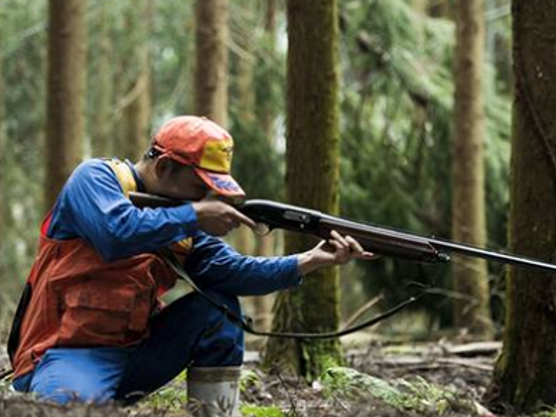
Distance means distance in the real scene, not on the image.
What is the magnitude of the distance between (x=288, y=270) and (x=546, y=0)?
11.2 feet

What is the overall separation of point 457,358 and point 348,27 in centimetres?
990

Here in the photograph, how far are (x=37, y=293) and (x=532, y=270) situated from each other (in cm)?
285

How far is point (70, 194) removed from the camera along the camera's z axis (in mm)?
9646

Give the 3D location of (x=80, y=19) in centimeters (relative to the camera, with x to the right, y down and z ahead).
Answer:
(-203, -195, 2310)

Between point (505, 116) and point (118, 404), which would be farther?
point (505, 116)

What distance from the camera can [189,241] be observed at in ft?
34.4

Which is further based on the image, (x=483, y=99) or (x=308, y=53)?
(x=483, y=99)

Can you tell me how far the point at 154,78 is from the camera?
42331mm

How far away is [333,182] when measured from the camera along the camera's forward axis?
15935mm

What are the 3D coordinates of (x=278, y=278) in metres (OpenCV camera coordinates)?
(0.00, 0.32, 10.31)

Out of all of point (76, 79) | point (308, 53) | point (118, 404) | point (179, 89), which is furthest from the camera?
point (179, 89)

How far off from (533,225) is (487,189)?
16.1m

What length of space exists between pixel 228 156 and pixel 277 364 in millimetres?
5891

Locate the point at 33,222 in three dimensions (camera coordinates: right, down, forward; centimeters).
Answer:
(-462, 27, 4243)

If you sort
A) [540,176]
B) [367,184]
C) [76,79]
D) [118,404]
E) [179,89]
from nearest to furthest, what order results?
1. [118,404]
2. [540,176]
3. [76,79]
4. [367,184]
5. [179,89]

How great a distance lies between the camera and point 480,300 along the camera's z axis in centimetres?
2524

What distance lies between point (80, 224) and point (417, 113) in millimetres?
20051

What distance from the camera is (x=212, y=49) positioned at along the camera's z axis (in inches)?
941

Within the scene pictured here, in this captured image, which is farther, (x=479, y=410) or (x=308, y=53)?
(x=308, y=53)

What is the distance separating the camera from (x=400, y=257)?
10326 millimetres

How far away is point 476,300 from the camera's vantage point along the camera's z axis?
992 inches

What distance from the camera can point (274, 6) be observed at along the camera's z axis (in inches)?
1268
